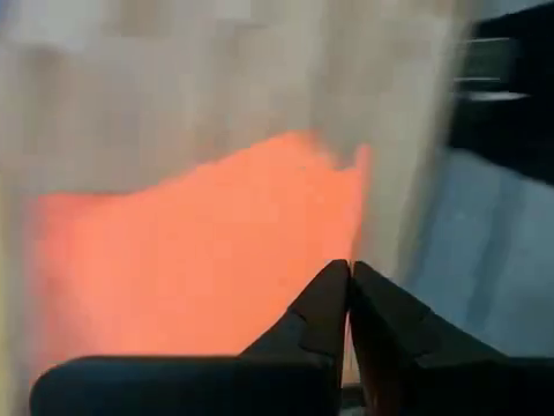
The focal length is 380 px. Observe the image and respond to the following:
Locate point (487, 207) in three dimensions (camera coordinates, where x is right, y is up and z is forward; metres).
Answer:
(0.799, 0.002, 1.348)

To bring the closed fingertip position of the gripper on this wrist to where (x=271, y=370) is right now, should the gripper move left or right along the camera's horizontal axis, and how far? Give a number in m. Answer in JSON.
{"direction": "left", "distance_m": 0.020}

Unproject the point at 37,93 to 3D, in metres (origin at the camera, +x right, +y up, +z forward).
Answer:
(-0.172, 0.083, 0.283)

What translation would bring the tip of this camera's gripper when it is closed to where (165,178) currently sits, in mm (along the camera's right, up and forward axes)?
(-116, 46, 227)

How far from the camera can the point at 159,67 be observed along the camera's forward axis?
1.017 ft

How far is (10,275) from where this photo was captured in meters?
0.307

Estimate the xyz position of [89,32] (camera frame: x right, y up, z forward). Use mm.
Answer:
(-137, 128, 285)

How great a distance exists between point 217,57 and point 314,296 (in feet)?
0.962

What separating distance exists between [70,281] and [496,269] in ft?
5.148

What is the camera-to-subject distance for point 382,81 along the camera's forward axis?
0.397 m

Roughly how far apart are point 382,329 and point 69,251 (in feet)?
1.034

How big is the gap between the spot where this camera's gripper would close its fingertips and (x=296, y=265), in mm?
308

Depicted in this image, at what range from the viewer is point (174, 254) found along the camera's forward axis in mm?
355

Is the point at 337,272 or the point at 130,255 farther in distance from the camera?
the point at 130,255

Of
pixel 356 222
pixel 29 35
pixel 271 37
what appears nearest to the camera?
pixel 29 35

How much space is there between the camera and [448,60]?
1.396 ft

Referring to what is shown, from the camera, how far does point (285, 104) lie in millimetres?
360

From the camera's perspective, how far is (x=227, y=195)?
0.361 m

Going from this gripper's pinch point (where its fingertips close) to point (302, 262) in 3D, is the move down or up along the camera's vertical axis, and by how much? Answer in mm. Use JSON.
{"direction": "down", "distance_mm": 41}

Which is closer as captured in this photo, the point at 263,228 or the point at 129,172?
the point at 129,172

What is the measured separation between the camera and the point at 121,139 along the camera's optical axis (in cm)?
31.3

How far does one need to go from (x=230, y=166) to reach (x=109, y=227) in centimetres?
11.5

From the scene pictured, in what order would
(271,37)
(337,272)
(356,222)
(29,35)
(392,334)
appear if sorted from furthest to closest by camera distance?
(356,222) → (271,37) → (29,35) → (337,272) → (392,334)

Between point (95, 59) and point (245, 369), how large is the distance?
0.315 meters

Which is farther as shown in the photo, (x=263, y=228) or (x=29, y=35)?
(x=263, y=228)

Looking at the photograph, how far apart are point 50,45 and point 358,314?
0.299 meters

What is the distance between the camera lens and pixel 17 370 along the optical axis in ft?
1.075
